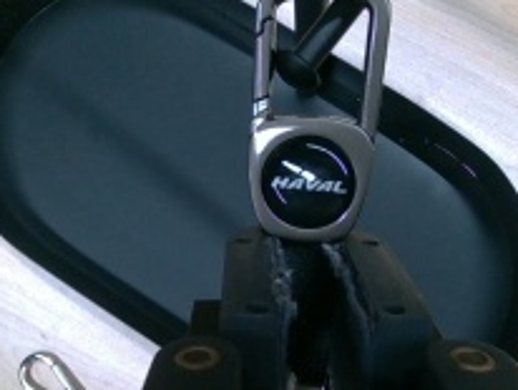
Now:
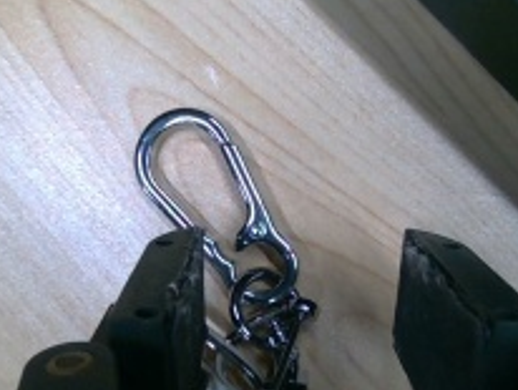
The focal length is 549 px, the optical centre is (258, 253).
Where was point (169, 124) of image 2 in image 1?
[29, 360]
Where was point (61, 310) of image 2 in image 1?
out of view
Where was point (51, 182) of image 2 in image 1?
out of view
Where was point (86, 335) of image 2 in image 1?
out of view
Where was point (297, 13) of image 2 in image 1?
[71, 307]
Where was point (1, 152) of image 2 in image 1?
out of view
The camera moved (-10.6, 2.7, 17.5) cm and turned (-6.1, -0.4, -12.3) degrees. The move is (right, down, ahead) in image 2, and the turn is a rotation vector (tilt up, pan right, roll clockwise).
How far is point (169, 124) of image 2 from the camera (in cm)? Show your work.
Match in image 1: (29, 360)
Lens distortion: small
Corrected for the turn = (29, 360) rotated by (6.1, 0.4, 12.3) degrees = (25, 251)
Disparity in x = 25 - 169 = -144 px
Pixels from centre = 25 - 258 = -233 px
Depth = (focal length * move right - pixels from centre * move ahead) / disparity = (549 * (-10.6) - (-233) * 17.5) / (-144) = (-5819.4 - (-4077.5)) / (-144) = -1741.9 / (-144) = 12.1 cm
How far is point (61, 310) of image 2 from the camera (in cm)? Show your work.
Match in image 1: out of view, so can't triangulate
Depth by eye ≈ 12.7 cm
